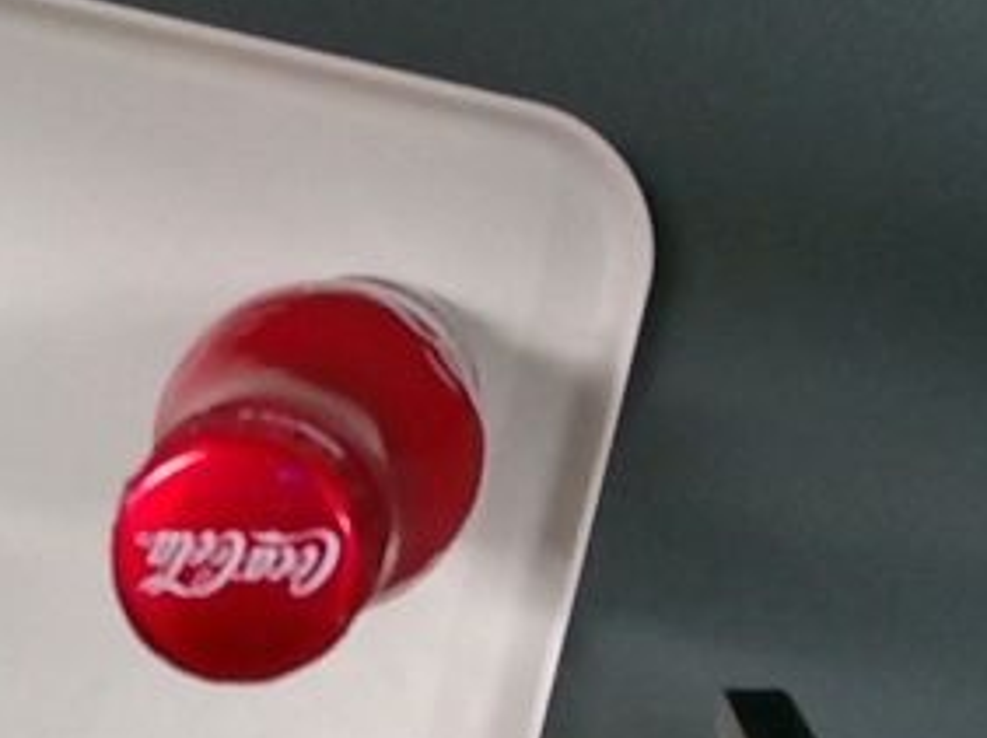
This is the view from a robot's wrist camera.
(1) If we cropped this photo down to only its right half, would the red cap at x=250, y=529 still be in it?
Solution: No
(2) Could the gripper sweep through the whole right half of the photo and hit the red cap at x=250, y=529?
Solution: No
